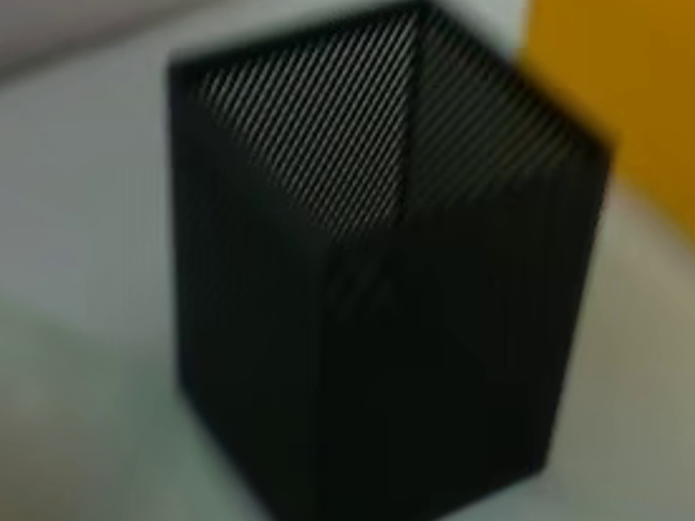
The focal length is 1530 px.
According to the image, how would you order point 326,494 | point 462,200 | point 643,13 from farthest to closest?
1. point 643,13
2. point 326,494
3. point 462,200

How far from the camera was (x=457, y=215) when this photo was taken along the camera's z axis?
1.013 ft

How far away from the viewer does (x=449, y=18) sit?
36.7cm

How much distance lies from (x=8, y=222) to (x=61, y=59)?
0.285 ft

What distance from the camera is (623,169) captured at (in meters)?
0.487

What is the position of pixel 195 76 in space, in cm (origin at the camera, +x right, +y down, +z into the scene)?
(-3.4, -4.1, 34.7)

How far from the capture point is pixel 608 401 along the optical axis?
425 mm

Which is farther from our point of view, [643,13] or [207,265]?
[643,13]

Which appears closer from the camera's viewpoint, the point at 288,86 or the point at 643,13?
the point at 288,86

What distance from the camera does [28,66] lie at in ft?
1.714

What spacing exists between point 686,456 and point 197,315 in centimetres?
13.9

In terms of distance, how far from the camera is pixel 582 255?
0.343 meters

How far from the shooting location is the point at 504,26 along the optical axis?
0.562m

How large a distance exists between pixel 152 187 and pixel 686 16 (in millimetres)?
170

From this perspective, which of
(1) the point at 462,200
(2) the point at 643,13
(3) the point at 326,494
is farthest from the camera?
(2) the point at 643,13

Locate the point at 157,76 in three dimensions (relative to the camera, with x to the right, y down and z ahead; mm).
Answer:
(-64, -62, 525)

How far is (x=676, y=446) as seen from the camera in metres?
0.414

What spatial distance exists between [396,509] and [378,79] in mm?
107

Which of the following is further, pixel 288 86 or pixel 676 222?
pixel 676 222

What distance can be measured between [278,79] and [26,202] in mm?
139

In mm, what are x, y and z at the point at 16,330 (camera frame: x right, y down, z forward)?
(-77, 17, 361)

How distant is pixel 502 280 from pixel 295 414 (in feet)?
0.184

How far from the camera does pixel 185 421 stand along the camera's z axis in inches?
16.10
